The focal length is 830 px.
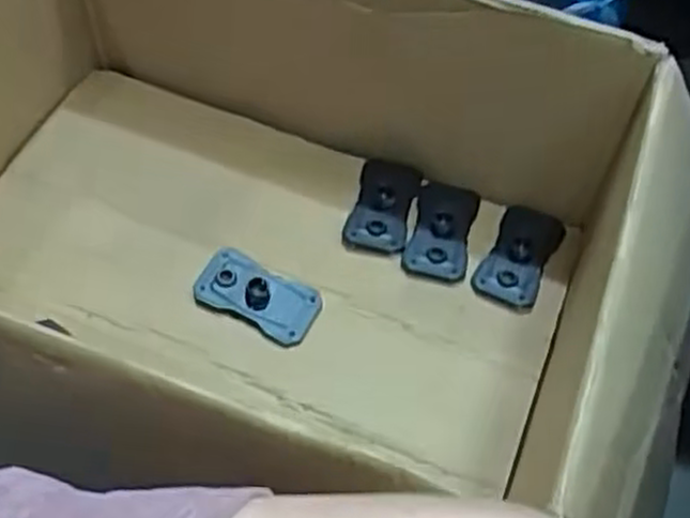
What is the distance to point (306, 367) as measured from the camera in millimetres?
728

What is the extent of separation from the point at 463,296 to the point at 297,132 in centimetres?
27.2

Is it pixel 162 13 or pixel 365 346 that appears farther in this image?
pixel 162 13

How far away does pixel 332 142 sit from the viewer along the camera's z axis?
0.897 metres

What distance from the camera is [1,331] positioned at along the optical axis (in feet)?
1.600

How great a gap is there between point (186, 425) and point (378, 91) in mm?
449

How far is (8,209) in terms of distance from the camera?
2.732 ft

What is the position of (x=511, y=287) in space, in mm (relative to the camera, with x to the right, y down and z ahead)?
(155, 26, 771)

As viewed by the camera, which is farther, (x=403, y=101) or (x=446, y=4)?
(x=403, y=101)

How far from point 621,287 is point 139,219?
1.548 ft

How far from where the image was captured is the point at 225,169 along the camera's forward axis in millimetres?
855

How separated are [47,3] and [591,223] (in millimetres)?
589

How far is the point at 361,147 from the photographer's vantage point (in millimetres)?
884

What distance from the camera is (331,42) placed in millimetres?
793

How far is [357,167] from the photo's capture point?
86.9 cm

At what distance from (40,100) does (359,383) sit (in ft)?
1.627

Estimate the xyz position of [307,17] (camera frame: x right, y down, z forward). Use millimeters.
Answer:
(-35, -225, 777)

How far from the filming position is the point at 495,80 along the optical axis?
0.730 m

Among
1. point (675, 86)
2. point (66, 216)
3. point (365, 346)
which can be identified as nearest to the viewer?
point (675, 86)

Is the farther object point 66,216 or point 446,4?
point 66,216

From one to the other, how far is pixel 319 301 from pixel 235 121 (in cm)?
25.5

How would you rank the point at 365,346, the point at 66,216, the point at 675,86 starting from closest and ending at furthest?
the point at 675,86 → the point at 365,346 → the point at 66,216

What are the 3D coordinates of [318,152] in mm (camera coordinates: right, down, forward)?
(-28, -112, 873)
